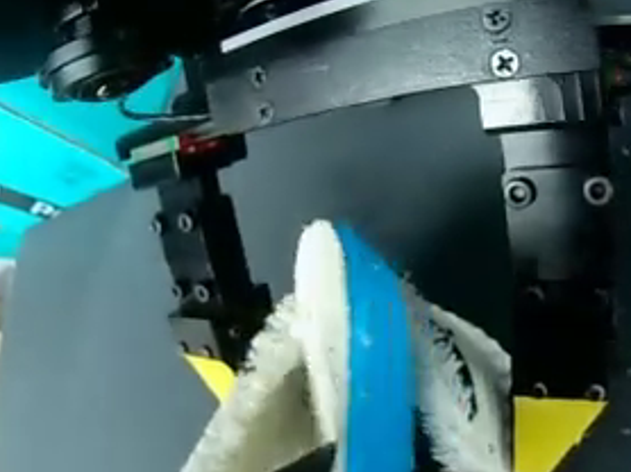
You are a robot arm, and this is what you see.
(1) Looking at this photo, what's the depth of the point at [491, 250] (meters)? Tell me briefly.
Solution: About 0.138 m.
(2) The point at [348, 305] — depth (meters)? Tell me briefly.
Solution: Around 0.100 m.
(3) Determine the distance from the point at [291, 271] to the point at [609, 416]. (Unit: meters) Tell me briefly.
Solution: roughly 0.121 m
(4) how far the point at [348, 305] from the point at [103, 298]
(Unit: meters) Tell me briefly.
Solution: Approximately 0.206 m.
